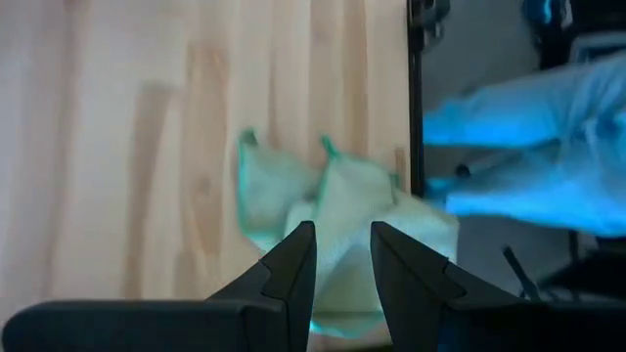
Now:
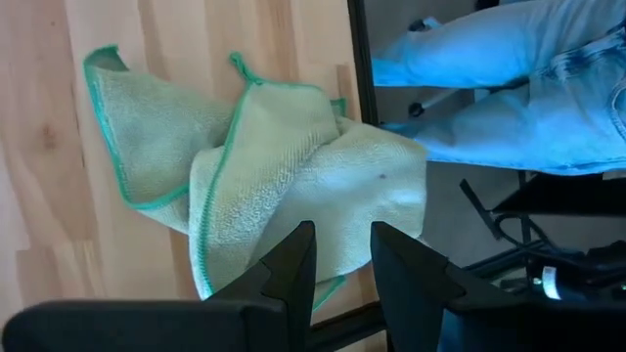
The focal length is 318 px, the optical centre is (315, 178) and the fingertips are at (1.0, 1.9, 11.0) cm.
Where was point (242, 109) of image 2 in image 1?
[327, 175]
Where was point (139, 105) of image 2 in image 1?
[263, 168]
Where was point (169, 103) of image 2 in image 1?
[280, 168]
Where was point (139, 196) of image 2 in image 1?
[251, 228]
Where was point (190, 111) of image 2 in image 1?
[292, 174]
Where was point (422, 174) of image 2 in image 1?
[453, 242]
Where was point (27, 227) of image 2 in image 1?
[183, 240]
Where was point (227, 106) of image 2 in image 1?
[317, 173]
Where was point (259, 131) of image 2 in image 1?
[339, 195]
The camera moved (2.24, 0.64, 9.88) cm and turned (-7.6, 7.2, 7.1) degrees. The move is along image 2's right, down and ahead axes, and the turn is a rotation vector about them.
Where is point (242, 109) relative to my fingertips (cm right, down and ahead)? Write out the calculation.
Same point in image 1: (327, 175)
Lens distortion: small
Without the rotation = (327, 175) rotated by (7.6, -7.2, -7.1) degrees = (284, 133)
Disparity in x = 284 − 242 = 42 px
Pixels from centre = 284 − 315 = -31 px
Depth = (focal length × move right − pixels from centre × move ahead) / disparity = (318 × 2.24 − (-31) × 9.88) / 42 = (712.32 − (-306.28)) / 42 = 1018.6 / 42 = 24.3 cm
Right of the camera ≈ -5.7 cm
Down from the camera ≈ -5.4 cm
From the fingertips = (right, down, depth) − fingertips = (-5.7, -5.4, 24.3) − (1.0, 1.9, 11.0) = (-6.7, -7.3, 13.3) cm
Would closing now pinch that exact spot? no
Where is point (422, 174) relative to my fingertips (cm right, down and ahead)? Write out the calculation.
Same point in image 1: (453, 242)
Lens distortion: small, but there's too little parallax to triangulate reliably
Depth ≈ 24.5 cm
Right of the camera = (x − centre x) × depth / focal length = (422 − 315) × 24.5 / 318 = 8.2 cm
Down from the camera = (y − centre y) × depth / focal length = (174 − 178) × 24.5 / 318 = -0.3 cm
From the fingertips = (right, down, depth) − fingertips = (8.2, -0.3, 24.5) − (1.0, 1.9, 11.0) = (7.2, -2.2, 13.5) cm
Would closing now pinch that exact spot? no
